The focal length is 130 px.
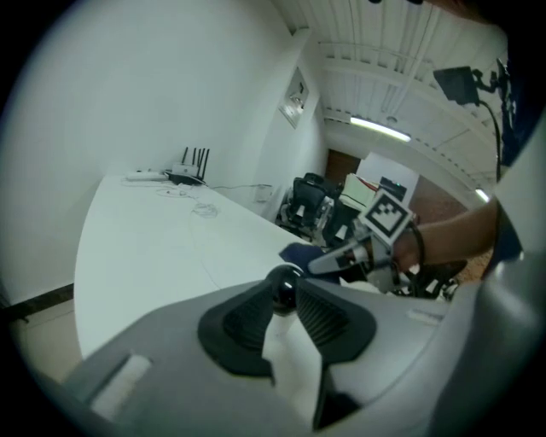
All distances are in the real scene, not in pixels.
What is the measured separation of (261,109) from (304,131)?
0.85 m

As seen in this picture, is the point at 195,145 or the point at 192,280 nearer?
the point at 192,280

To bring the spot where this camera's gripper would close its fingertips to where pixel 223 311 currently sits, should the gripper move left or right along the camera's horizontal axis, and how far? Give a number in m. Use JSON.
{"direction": "left", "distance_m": 0.038}

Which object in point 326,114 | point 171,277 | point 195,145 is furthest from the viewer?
point 326,114

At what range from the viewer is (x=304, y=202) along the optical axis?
1.79 m

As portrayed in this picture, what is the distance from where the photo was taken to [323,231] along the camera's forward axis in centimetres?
154.0

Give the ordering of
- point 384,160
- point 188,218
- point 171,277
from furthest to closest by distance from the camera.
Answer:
1. point 384,160
2. point 188,218
3. point 171,277

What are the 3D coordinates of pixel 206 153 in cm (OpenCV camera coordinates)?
(-44.1, -38.9, 67.9)

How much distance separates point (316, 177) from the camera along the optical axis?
1.65m

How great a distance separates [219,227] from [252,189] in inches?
37.20

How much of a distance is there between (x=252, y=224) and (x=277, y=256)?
0.18 meters

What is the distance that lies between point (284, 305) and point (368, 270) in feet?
0.53

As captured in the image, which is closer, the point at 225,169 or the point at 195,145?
the point at 195,145

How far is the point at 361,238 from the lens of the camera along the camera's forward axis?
0.569 feet

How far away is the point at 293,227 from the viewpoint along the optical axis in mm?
2159

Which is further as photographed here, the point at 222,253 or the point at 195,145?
the point at 195,145

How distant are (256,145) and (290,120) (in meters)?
0.54

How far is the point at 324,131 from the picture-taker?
9.960 feet

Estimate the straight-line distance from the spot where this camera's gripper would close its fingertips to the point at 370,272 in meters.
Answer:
0.17

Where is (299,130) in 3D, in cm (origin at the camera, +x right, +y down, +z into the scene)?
(26.3, -113.2, 148.5)

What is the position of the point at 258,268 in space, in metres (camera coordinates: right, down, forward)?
(-0.047, 0.118, 0.278)

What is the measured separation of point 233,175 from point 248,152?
0.901 feet

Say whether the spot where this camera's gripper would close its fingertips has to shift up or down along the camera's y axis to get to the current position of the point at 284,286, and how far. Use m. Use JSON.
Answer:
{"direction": "down", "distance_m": 0.024}

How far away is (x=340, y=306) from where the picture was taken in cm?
6.1

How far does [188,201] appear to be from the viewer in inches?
17.77

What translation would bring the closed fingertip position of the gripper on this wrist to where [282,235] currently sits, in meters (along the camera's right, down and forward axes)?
(0.007, 0.016, 0.365)

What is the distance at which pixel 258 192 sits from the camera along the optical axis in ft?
4.39
